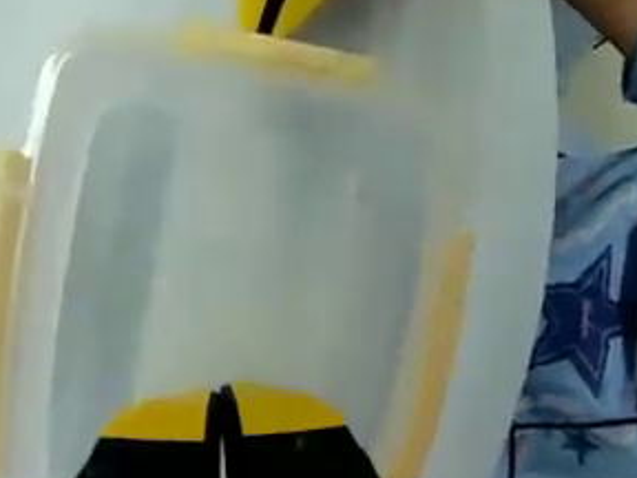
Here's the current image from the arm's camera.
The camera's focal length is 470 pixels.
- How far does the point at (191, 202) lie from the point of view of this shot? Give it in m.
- Approximately 0.192m
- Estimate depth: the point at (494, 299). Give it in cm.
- Approximately 24.2cm
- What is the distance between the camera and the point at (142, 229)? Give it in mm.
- Approximately 186mm
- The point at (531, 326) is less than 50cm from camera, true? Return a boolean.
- True
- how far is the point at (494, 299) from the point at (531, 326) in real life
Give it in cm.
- Approximately 3.7cm
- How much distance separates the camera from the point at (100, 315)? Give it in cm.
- Approximately 18.2cm
